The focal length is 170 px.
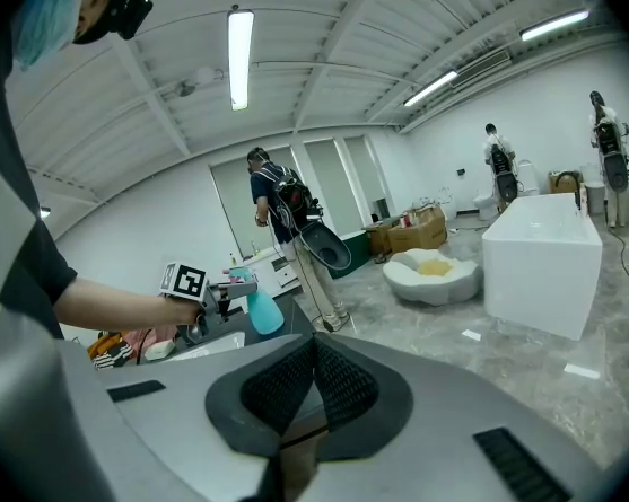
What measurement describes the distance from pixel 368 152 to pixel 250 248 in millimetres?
3460

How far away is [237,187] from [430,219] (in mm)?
3174

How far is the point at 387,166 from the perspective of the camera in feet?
12.05

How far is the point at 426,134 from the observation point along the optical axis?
11.095 ft

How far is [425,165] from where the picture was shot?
3.79 meters

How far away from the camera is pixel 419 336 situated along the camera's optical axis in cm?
104.6

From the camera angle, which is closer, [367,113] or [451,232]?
[451,232]

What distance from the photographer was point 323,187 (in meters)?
3.28

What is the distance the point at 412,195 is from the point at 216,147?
4460 millimetres

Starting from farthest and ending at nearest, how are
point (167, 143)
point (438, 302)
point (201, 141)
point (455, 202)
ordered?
point (455, 202) → point (201, 141) → point (167, 143) → point (438, 302)

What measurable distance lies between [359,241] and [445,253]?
134.5cm

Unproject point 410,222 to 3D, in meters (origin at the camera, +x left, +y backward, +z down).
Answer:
(-1.481, -2.412, -0.433)

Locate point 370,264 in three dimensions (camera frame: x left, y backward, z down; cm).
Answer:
(-94.6, -277.3, 22.9)

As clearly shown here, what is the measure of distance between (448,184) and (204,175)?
5.28m

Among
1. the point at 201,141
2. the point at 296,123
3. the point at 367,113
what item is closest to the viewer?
the point at 201,141

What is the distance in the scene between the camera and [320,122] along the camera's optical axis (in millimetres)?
2867

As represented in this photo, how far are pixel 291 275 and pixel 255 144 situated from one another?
2.42 meters

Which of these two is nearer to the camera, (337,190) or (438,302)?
(438,302)

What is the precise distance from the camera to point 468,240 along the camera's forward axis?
81.86 inches

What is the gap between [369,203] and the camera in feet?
12.16

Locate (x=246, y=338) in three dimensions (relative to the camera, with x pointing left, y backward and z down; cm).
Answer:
(19.8, -44.9, 25.9)

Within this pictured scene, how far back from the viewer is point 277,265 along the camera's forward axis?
2.51 m

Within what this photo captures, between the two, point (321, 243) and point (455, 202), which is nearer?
point (321, 243)
